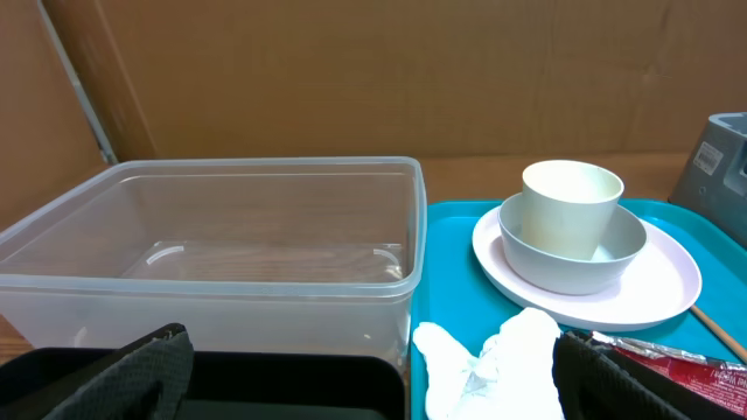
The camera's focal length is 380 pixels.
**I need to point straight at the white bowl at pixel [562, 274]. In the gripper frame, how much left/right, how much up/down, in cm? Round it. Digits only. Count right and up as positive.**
(+15, -11)

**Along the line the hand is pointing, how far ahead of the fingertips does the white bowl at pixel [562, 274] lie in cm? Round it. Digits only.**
18

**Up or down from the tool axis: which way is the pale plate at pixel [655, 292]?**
down

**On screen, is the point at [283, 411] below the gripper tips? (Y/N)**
Y

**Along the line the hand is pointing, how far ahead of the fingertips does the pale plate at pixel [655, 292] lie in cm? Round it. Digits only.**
17

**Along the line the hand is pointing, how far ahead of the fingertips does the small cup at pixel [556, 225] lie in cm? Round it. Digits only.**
19

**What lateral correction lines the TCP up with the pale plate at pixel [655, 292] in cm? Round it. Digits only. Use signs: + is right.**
+23

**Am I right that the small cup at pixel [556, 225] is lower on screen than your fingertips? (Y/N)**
N

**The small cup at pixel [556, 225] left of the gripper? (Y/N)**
N

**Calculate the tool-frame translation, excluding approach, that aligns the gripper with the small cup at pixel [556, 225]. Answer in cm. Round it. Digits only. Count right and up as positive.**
(+14, -7)

